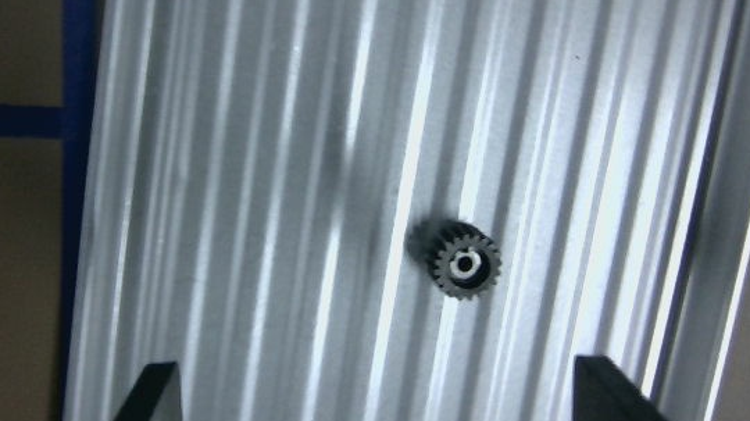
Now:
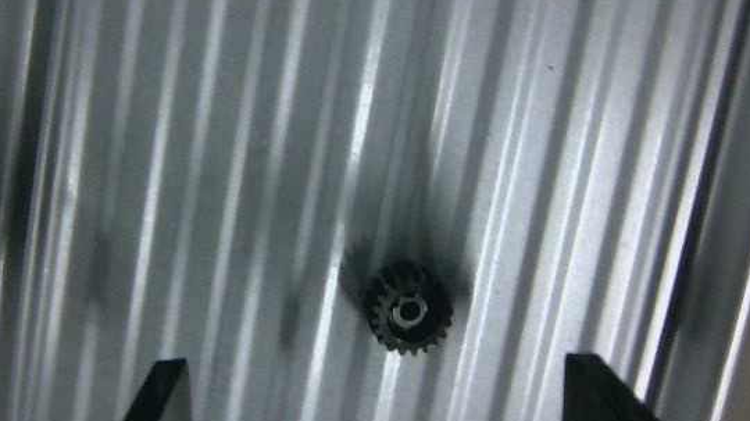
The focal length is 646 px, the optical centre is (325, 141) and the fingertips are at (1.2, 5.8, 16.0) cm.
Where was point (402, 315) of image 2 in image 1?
[459, 268]
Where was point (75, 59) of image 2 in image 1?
[184, 64]
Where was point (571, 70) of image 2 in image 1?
[594, 58]
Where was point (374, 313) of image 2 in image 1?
[435, 266]
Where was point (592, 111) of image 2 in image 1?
[613, 92]
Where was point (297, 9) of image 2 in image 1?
[366, 17]
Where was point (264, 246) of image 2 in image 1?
[341, 215]
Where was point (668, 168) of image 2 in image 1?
[679, 139]
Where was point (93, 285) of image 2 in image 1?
[200, 252]
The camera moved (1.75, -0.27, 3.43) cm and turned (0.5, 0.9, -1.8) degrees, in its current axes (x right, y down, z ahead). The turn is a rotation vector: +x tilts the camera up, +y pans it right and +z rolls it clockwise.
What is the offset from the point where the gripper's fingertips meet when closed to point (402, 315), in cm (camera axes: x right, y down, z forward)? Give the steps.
Same point in image 1: (459, 268)
Lens distortion: small
Without the rotation = (459, 268) rotated by (-0.5, -0.9, 1.8) degrees = (445, 277)
Parallax in x = 445 - 402 = 43 px
Pixels from centre = 445 - 325 = 120 px
Depth = (focal length * move right - pixels from centre * move ahead) / parallax = (646 * 1.75 - 120 * 3.43) / 43 = (1130.5 - 411.6) / 43 = 718.9 / 43 = 16.7 cm
Right of the camera = (x - centre x) * depth / focal length = (402 - 325) * 16.7 / 646 = 2.0 cm
Down from the camera = (y - centre y) * depth / focal length = (315 - 141) * 16.7 / 646 = 4.5 cm
Offset = (right, down, depth) - fingertips = (2.0, 4.5, 16.7) - (1.2, 5.8, 16.0) = (0.8, -1.3, 0.7) cm
Between the fingers? maybe
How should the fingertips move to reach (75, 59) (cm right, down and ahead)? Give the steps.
Same point in image 1: (184, 64)
Lens distortion: small
Without the rotation = (184, 64) rotated by (-0.5, -0.9, 1.8) degrees = (176, 65)
Parallax in x = 176 - 75 = 101 px
Pixels from centre = 176 - 325 = -149 px
Depth = (focal length * move right - pixels from centre * move ahead) / parallax = (646 * 1.75 - (-149) * 3.43) / 101 = (1130.5 - (-511.07)) / 101 = 1641.57 / 101 = 16.3 cm
Right of the camera = (x - centre x) * depth / focal length = (75 - 325) * 16.3 / 646 = -6.3 cm
Down from the camera = (y - centre y) * depth / focal length = (59 - 141) * 16.3 / 646 = -2.1 cm
Offset = (right, down, depth) - fingertips = (-6.3, -2.1, 16.3) - (1.2, 5.8, 16.0) = (-7.5, -7.9, 0.3) cm
Between the fingers? no
